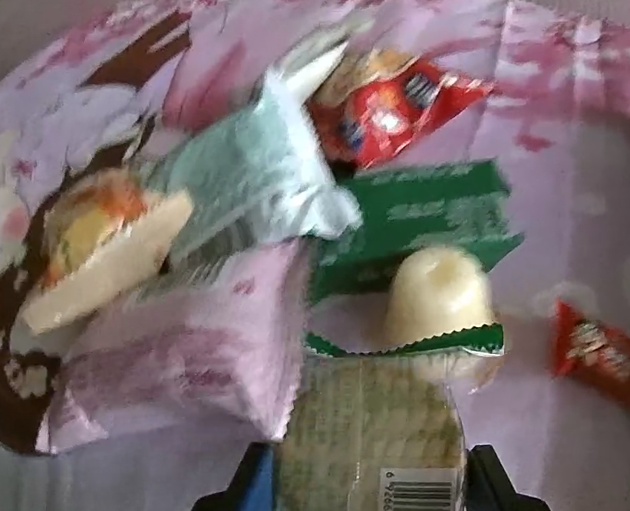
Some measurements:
Find the depth of the point at [628, 118]. Round it. Write numbers in words. Twenty-one centimetres
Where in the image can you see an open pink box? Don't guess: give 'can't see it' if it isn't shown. can't see it
Depth to the small red candy at [601, 357], please. Round it. Write numbers in words. Don't guess: give 'can't see it' if it isn't shown. Thirteen centimetres
What's the z-distance of the pink bag at [179, 380] from the camera? Round it. Write numbers in words. Don't guess: give 'can't see it' if it isn't shown. Twelve centimetres
What's the depth of the point at [310, 71] in this frame? Round it. Write numbers in words. Nineteen centimetres
Locate a mint pouch with one point. Don't guess: give 'can't see it' if it isn't shown. [257, 181]
